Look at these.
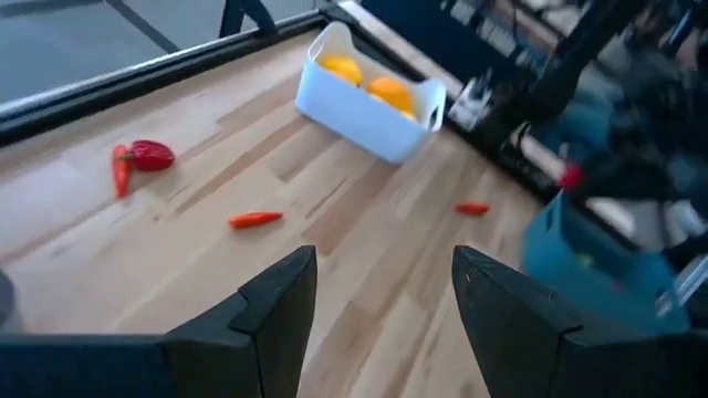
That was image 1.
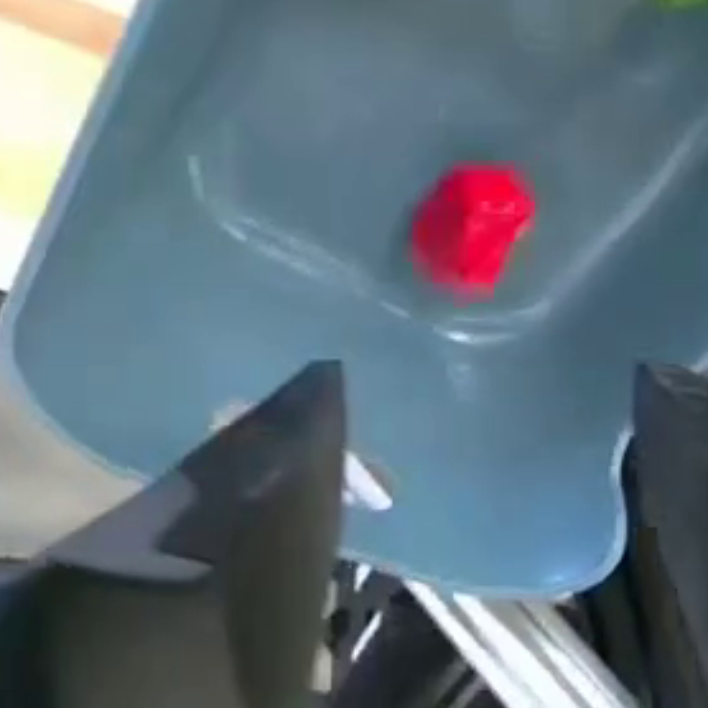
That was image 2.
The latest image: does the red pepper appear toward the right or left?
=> right
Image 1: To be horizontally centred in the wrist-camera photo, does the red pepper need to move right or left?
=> right
